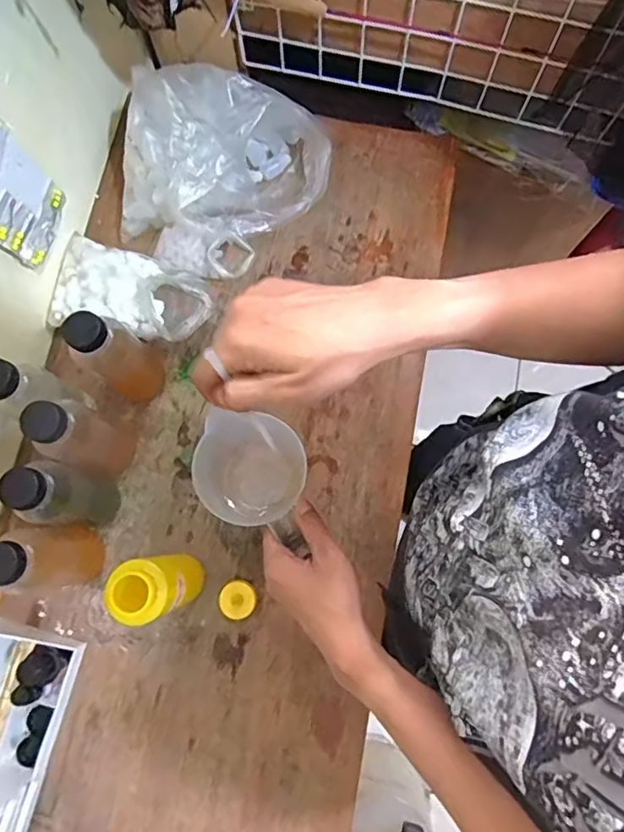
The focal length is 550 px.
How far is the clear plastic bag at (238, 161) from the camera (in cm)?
72.0
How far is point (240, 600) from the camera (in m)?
0.656
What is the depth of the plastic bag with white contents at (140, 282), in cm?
72.5
